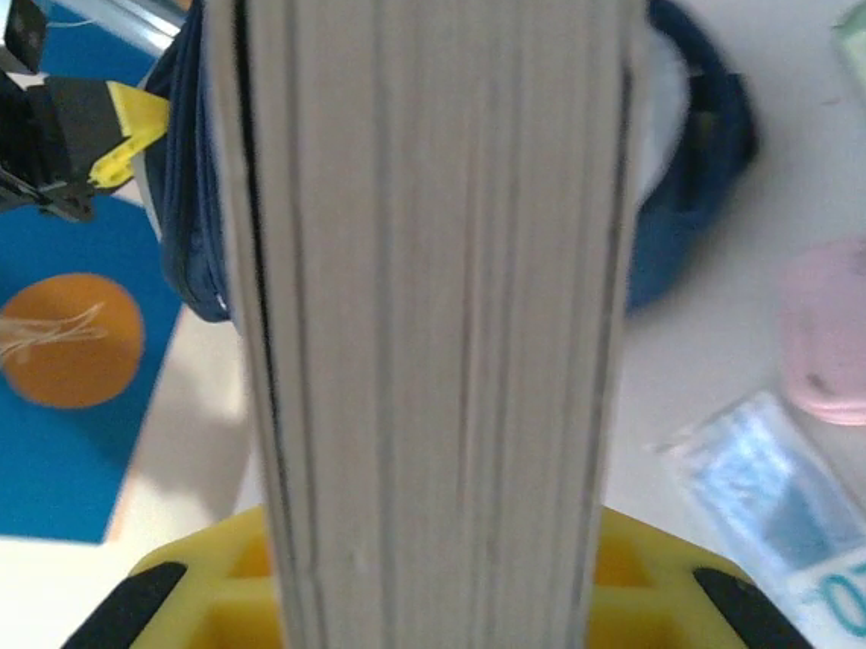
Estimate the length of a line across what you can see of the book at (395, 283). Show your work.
Physical size ≈ 3.3 cm
Endpoints: (232, 285), (622, 282)
Size in pixels = √((622 - 232)² + (285 - 282)²) = 390 px
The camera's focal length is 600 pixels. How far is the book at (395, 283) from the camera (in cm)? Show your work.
Depth = focal length · physical size / size in pixels = 600 · 3.3 / 390 = 5.1 cm
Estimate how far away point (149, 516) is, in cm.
74.9
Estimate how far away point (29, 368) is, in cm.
68.2
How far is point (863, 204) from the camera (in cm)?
32.2
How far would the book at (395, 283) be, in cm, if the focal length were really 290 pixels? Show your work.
Depth = focal length · physical size / size in pixels = 290 · 3.3 / 390 = 2.5 cm
